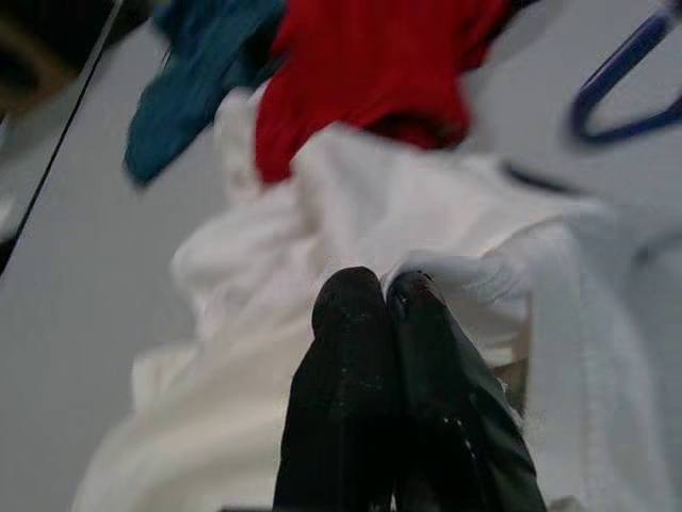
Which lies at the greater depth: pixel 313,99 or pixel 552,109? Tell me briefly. Pixel 313,99, I'd say.
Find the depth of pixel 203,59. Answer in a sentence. I'd estimate 459 millimetres.
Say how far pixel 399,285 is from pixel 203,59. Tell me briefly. 462 millimetres or so.
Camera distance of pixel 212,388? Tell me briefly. Close to 245 millimetres.
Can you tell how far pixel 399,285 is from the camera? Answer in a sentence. Its depth is about 84 millimetres.
